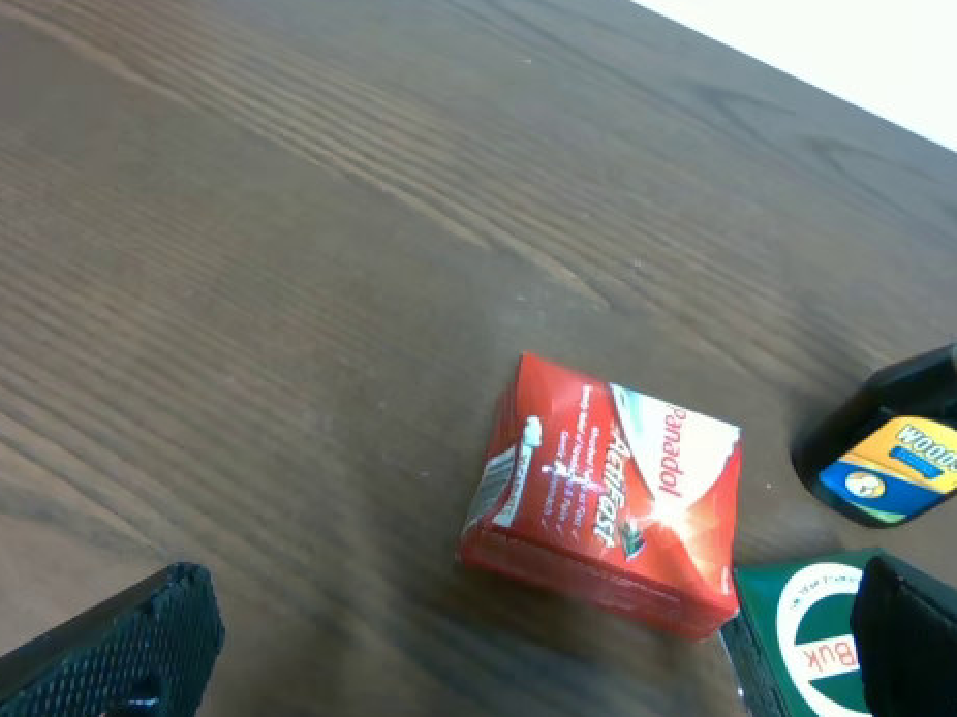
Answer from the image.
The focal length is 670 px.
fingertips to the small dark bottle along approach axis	0.13 m
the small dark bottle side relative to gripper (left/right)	right
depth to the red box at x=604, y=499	0.21 m
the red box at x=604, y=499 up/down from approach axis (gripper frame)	down by 0.06 m
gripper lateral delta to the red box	right by 0.03 m
